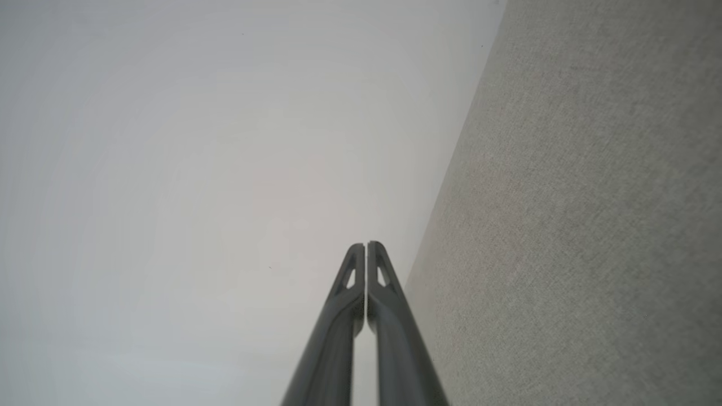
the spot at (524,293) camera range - 0.21 m.
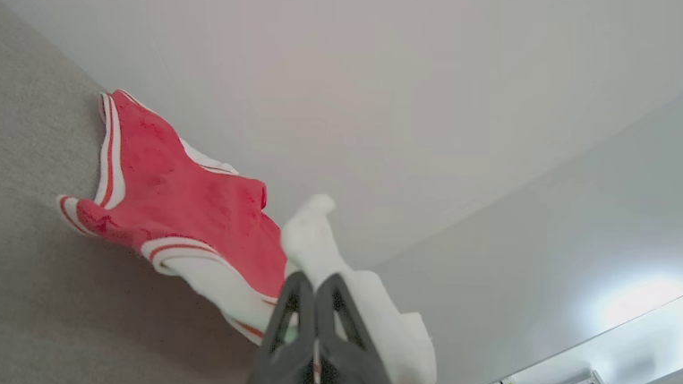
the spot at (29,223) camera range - 0.21 m.
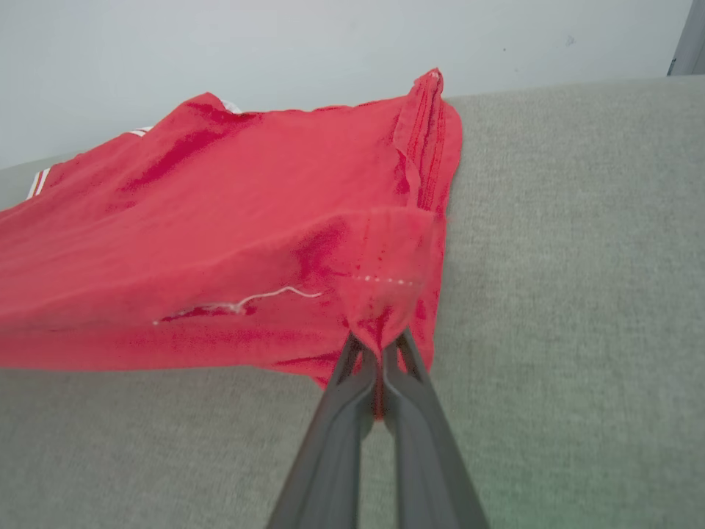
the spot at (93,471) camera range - 0.18 m.
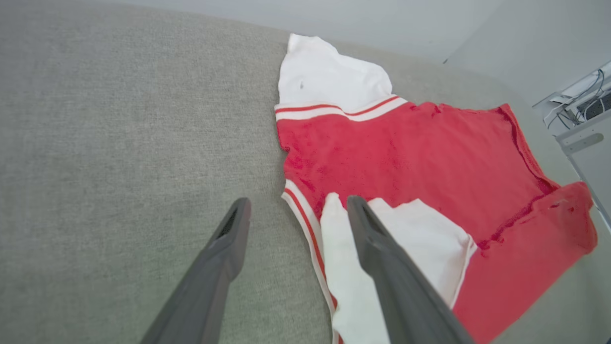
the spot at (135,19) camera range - 0.23 m.
